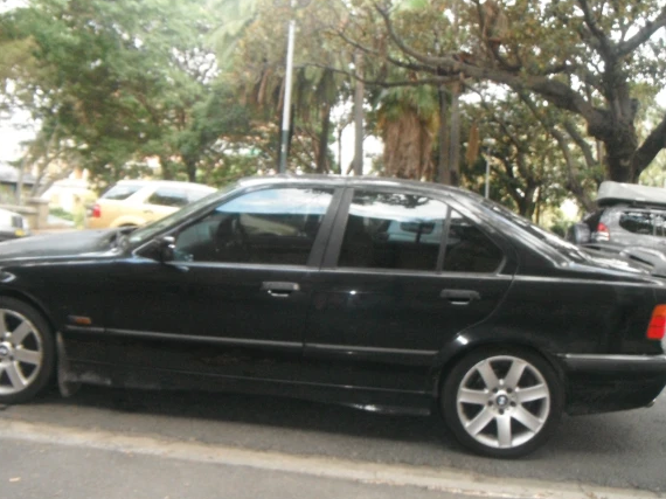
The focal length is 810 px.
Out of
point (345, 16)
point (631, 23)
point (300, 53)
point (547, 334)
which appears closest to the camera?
point (547, 334)

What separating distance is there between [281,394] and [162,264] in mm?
1060

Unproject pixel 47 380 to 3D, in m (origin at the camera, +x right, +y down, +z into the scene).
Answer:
(-1.78, 0.82, 5.05)

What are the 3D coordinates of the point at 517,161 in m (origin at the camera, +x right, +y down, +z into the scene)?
(8.09, -3.86, 35.92)

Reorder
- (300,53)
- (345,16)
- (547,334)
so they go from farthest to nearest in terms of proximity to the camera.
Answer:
1. (300,53)
2. (345,16)
3. (547,334)

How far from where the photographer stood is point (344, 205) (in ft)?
16.4

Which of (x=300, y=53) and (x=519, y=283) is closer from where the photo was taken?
(x=519, y=283)

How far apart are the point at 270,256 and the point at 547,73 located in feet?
46.9

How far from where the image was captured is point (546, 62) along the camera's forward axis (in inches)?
642

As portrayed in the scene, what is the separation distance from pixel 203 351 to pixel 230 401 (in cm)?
79

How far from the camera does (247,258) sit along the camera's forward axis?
494 cm

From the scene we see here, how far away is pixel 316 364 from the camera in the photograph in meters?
4.84

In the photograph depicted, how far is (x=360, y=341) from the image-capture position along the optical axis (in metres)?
4.80

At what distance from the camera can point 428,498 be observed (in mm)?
4235

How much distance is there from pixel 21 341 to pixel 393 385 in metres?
2.31

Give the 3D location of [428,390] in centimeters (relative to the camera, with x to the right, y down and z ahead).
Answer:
(56, 83, 481)

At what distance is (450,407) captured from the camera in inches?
188

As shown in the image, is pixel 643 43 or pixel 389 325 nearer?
pixel 389 325

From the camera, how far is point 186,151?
93.8 ft

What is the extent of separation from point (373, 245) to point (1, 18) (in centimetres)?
1999

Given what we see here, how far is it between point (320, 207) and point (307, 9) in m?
12.5

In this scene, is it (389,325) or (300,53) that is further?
(300,53)

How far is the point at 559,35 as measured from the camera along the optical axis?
558 inches
